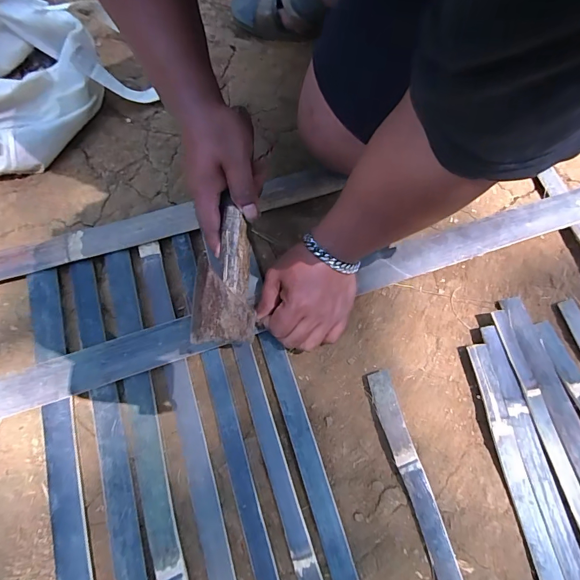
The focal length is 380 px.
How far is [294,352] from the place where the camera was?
0.46 meters

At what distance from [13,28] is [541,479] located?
89.2 cm

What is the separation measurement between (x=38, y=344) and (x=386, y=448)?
41.5 centimetres

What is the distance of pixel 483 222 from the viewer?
1.520 feet

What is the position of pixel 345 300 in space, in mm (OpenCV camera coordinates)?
(65, 12, 423)

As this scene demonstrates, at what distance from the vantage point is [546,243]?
1.574 feet

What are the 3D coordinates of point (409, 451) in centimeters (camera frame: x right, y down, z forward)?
(13.1, 17.4, 39.8)

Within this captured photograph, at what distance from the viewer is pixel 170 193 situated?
54.5 cm

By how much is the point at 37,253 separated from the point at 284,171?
0.33 m

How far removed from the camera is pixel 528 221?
45.7 centimetres

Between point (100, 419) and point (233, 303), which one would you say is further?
point (100, 419)

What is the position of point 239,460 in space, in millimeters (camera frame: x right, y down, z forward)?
(-50, 181, 413)

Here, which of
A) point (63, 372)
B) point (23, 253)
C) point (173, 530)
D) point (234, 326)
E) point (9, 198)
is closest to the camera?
point (234, 326)

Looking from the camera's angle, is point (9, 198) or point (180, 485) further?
point (9, 198)

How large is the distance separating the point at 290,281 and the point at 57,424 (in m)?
0.29

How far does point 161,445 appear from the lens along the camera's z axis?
423 millimetres

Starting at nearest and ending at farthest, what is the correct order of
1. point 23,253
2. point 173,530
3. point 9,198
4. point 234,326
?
point 234,326 → point 173,530 → point 23,253 → point 9,198

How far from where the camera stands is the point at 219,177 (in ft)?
1.22

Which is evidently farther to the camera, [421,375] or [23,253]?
[23,253]

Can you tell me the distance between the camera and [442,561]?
36.3 cm

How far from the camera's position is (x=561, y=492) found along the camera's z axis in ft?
1.23

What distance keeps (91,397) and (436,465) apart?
1.269 feet

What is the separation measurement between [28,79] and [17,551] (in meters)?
0.56
